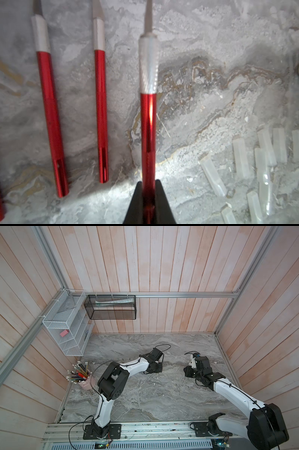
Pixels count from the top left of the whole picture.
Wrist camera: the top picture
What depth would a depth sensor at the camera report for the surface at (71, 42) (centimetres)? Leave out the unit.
9.1
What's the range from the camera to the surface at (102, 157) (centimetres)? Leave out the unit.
9.7
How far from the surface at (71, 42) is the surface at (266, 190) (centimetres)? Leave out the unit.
26.9
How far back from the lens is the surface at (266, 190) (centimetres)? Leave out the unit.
16.7
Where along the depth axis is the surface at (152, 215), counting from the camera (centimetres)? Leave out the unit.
7.3
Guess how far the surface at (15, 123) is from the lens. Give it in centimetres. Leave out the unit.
8.4
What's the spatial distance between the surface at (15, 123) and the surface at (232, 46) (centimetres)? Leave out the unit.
19.8
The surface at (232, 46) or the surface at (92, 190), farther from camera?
surface at (232, 46)
